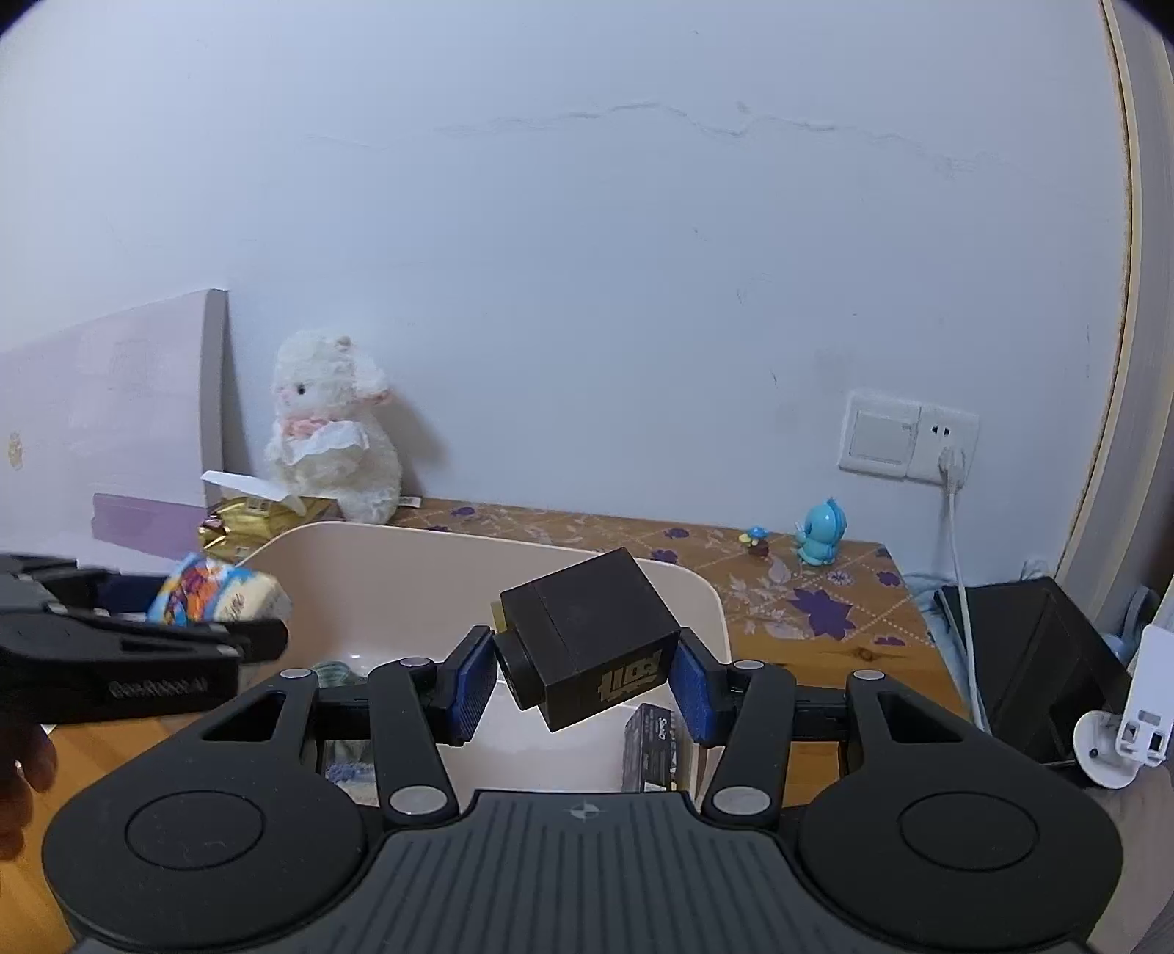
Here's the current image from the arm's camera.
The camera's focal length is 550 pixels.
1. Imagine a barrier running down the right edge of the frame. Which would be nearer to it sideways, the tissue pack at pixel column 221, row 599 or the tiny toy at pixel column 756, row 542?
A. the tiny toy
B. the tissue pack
A. the tiny toy
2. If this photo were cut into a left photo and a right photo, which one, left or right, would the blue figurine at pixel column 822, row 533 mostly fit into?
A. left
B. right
B. right
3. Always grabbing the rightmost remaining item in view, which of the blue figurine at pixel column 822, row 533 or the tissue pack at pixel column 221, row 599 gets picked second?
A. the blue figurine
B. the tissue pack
B. the tissue pack
